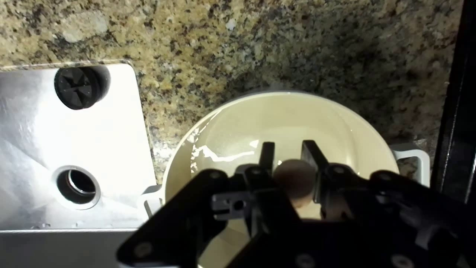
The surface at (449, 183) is 2.8 cm above the countertop.
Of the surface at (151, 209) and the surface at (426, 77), the surface at (151, 209) is higher.
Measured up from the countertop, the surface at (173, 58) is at 0.0 cm.
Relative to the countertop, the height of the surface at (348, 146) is 2.2 cm.
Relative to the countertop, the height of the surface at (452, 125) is 1.6 cm.
